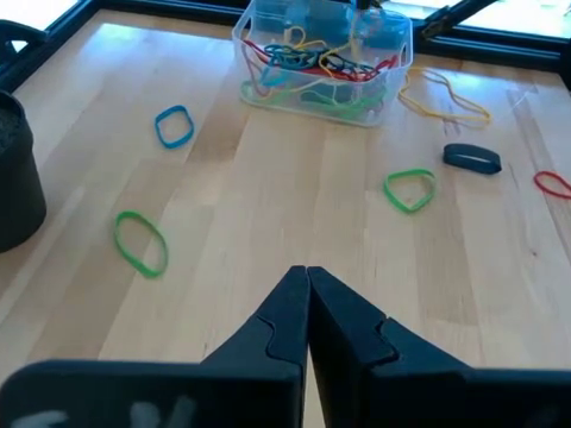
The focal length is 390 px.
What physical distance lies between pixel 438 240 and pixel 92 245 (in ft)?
1.03

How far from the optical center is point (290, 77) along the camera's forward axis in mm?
440

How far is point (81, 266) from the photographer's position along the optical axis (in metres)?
0.31

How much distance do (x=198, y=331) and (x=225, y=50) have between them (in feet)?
1.37

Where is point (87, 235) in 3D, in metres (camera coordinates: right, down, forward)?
(-0.177, 0.020, 0.331)

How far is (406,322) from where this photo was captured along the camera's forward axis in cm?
31.2

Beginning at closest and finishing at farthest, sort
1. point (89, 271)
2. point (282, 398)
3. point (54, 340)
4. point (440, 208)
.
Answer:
point (282, 398)
point (54, 340)
point (89, 271)
point (440, 208)

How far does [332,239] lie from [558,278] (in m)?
0.20

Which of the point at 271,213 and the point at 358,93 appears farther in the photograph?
the point at 358,93

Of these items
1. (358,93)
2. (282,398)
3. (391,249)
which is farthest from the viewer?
(358,93)

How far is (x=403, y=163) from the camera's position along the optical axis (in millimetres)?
432

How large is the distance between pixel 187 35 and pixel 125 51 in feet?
0.32

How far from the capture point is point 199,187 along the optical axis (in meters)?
0.38

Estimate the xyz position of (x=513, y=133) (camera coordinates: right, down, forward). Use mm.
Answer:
(277, -98, 487)

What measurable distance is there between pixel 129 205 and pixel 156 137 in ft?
0.33

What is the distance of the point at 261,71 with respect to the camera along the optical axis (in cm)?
44.3

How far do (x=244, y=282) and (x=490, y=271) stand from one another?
218 mm

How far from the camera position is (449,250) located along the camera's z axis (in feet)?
1.19

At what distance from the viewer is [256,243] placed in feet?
1.13

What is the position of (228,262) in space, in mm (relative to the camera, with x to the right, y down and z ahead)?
(-49, 42, 330)

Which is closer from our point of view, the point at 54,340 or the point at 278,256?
the point at 54,340

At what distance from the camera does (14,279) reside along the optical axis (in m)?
0.30

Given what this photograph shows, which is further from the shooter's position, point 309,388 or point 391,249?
point 391,249
